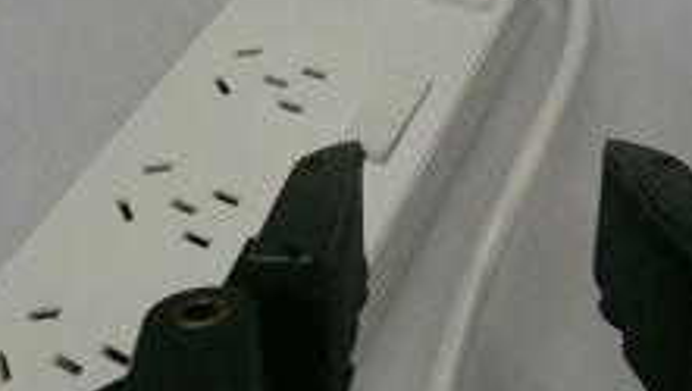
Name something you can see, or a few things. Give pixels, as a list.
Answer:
- cord [499, 229]

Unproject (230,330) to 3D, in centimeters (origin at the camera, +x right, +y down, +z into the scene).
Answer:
(-1.1, 1.3, 6.9)

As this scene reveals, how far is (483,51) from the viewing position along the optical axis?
184 mm

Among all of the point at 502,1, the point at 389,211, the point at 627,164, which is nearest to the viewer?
the point at 627,164

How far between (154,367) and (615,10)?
0.647ft

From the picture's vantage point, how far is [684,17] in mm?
205

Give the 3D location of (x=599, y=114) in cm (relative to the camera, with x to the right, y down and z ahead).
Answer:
(7.5, -2.4, 19.3)

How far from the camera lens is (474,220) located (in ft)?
0.606

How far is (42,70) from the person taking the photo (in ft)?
0.834

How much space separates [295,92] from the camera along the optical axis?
18.9 cm

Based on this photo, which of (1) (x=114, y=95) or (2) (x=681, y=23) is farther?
(1) (x=114, y=95)

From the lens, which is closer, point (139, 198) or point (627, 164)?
point (627, 164)

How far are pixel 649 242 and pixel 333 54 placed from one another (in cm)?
13.0

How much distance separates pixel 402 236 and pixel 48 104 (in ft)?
0.467

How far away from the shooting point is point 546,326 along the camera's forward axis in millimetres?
164

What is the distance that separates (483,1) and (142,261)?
0.376 ft

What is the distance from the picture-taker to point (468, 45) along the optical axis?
7.31 inches

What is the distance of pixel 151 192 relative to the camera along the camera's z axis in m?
0.181
